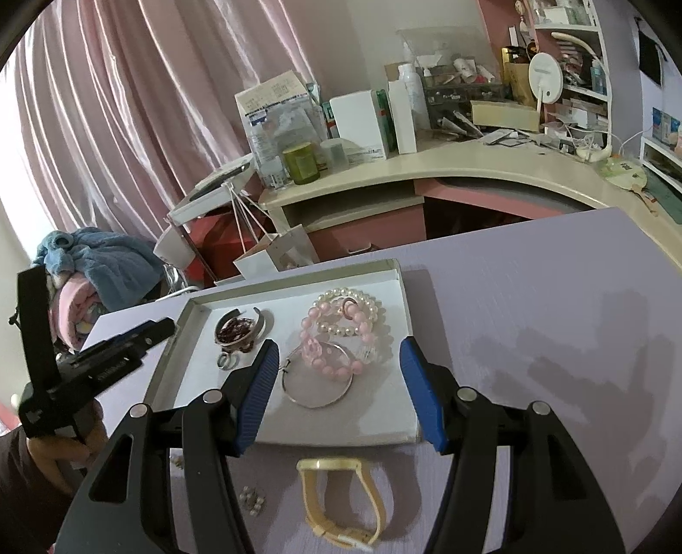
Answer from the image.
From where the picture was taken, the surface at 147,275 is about 37.2in away.
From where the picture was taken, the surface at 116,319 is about 17.3in away.
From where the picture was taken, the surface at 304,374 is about 9.4in away.
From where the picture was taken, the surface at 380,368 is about 8.7in away.
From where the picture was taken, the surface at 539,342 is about 7.3in away.
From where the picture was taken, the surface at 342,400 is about 8.3in away.
